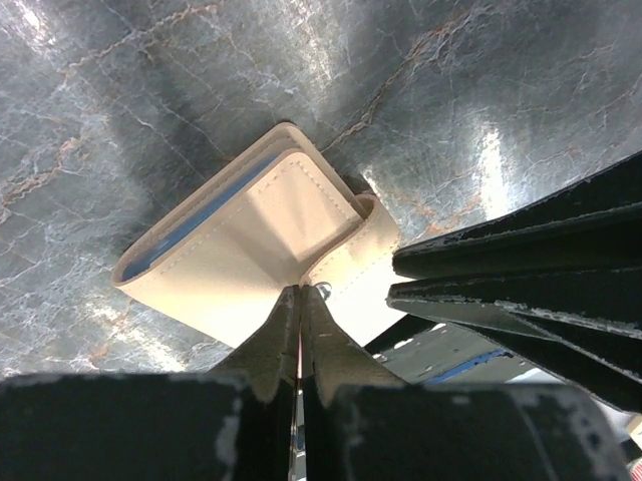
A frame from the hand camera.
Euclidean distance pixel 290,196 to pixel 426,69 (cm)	5.8
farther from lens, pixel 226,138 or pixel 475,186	pixel 475,186
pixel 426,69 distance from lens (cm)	13.6
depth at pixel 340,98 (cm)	13.3
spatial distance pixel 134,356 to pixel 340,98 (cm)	13.4
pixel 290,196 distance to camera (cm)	13.3
